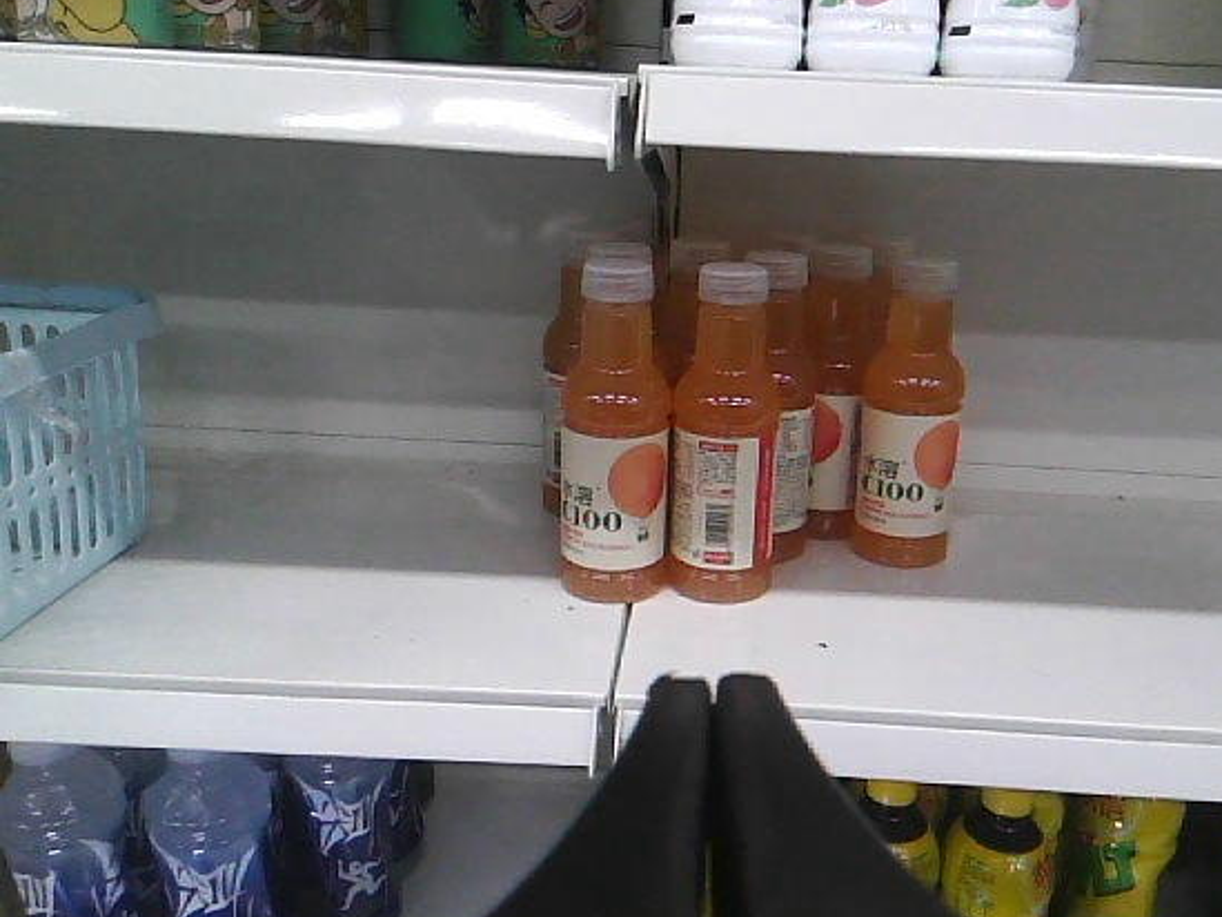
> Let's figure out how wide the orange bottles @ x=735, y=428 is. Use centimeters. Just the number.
5.9
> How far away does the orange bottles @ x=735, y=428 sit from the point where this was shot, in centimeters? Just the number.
61.9
